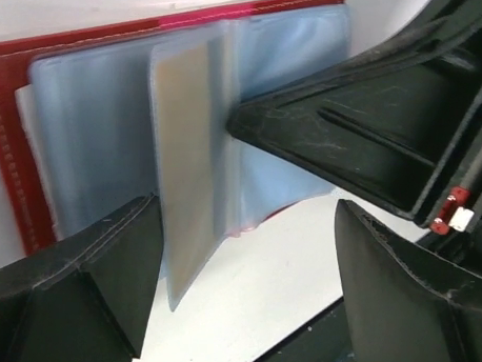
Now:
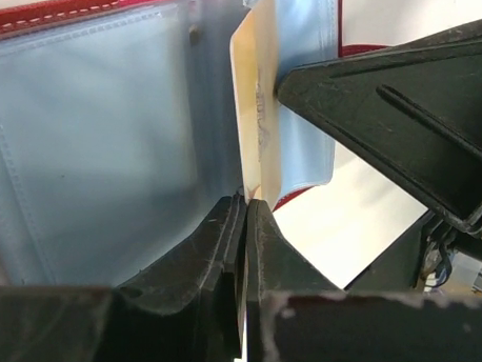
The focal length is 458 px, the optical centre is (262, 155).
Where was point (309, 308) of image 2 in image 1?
on the gripper
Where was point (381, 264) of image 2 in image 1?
hidden
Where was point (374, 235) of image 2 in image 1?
hidden
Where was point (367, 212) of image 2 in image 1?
hidden
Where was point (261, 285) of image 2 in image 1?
on the gripper
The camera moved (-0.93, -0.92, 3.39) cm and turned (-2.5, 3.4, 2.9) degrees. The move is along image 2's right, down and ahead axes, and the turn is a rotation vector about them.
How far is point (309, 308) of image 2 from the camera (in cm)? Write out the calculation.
Match in image 1: it moves with the camera, so can't triangulate
Depth by eye ≈ 3.3 cm
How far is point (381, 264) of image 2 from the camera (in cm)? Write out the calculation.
Match in image 1: hidden, so can't triangulate
Depth by eye ≈ 35.5 cm
